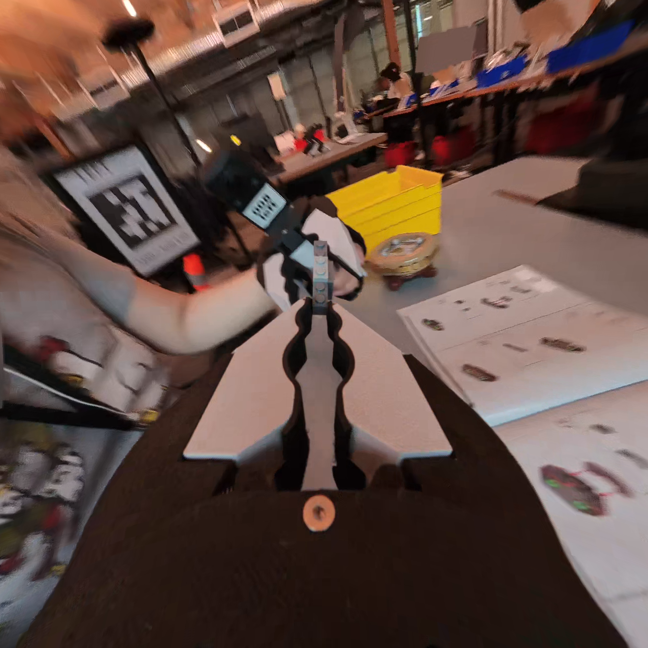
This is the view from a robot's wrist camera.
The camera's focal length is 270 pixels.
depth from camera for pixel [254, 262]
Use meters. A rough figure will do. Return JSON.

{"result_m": 2.86}

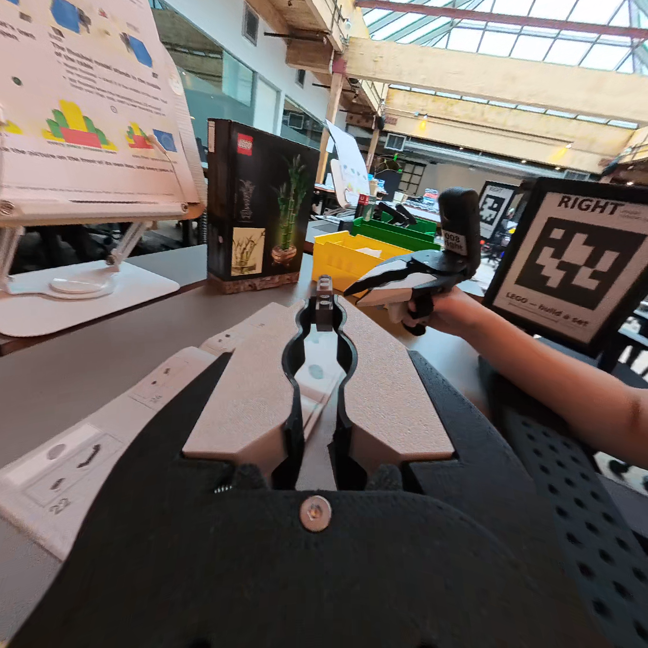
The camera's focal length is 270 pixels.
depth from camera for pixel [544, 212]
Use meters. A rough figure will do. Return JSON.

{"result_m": 0.57}

